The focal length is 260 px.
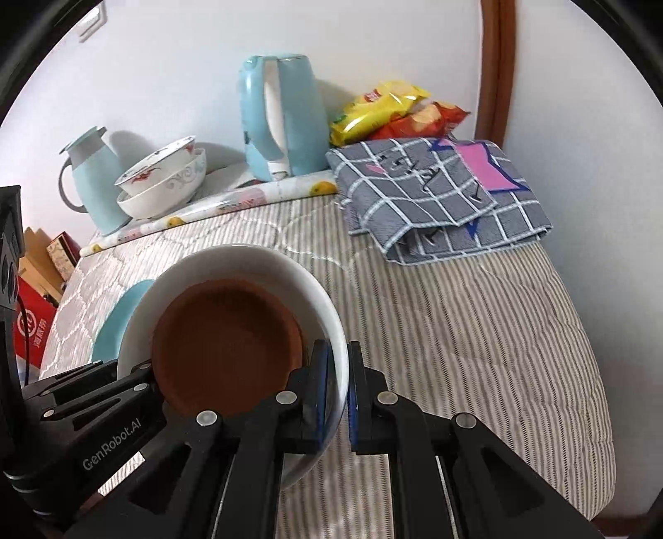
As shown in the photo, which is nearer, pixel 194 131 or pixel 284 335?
pixel 284 335

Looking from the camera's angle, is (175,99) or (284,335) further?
(175,99)

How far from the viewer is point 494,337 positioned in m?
0.207

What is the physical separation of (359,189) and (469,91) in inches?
16.73

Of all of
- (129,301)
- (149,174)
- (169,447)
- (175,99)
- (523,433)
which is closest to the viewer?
(169,447)

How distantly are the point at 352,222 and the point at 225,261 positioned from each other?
0.614 feet

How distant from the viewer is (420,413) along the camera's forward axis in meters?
0.070

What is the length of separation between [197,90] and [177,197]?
0.233m

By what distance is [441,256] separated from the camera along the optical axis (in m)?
0.267

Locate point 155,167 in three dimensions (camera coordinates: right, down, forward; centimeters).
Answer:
(-28.6, -18.2, 29.8)

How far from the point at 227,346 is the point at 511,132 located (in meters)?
0.612

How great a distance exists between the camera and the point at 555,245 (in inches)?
13.57

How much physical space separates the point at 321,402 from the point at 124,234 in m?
0.496

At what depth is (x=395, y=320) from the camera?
0.231 metres

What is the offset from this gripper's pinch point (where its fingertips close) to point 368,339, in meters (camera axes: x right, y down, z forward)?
(0.027, 0.014, 0.093)

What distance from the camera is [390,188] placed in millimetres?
266

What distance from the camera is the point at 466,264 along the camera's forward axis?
260 millimetres

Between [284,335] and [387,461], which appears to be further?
[387,461]

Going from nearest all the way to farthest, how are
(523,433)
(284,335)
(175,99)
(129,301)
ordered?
(284,335) → (523,433) → (129,301) → (175,99)

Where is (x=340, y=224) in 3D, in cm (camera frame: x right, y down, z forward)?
(0.4, -7.3, 31.6)

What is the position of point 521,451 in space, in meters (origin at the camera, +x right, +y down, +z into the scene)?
(0.158, 0.145, 0.139)

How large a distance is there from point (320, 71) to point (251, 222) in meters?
0.320

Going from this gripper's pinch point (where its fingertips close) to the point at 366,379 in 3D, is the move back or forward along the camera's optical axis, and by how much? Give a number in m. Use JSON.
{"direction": "back", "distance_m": 0.039}

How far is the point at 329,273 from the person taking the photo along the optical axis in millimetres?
271

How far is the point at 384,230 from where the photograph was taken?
0.234 m

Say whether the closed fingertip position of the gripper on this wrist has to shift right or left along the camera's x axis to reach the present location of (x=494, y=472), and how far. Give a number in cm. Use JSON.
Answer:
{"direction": "right", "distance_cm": 4.4}

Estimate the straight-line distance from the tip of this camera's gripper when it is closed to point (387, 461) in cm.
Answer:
11.1
